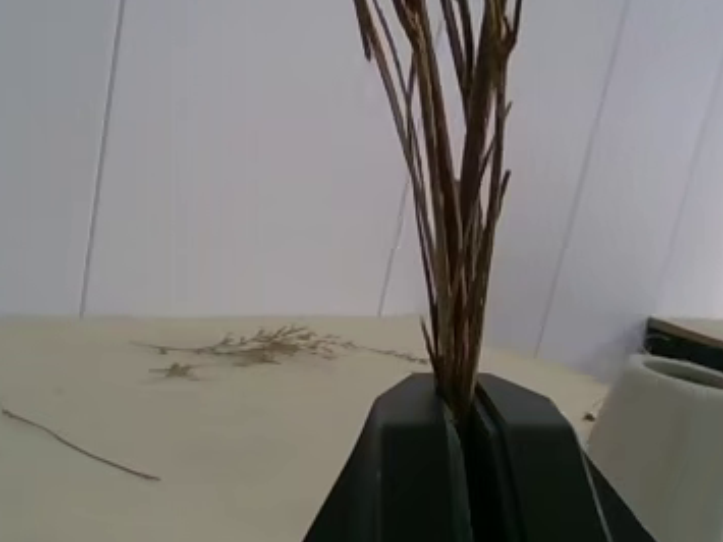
Compare the depth of the surface at x=253, y=382 and the surface at x=569, y=467. Which is farther? Answer in a sentence.
The surface at x=253, y=382 is more distant.
Of the two, the surface at x=96, y=141 and the surface at x=326, y=514, which one is farther back? Answer in a sentence.
The more distant is the surface at x=96, y=141.
Which one is less deep in the scene, the surface at x=64, y=247 or the surface at x=575, y=520? Tell me briefly.
Closer: the surface at x=575, y=520
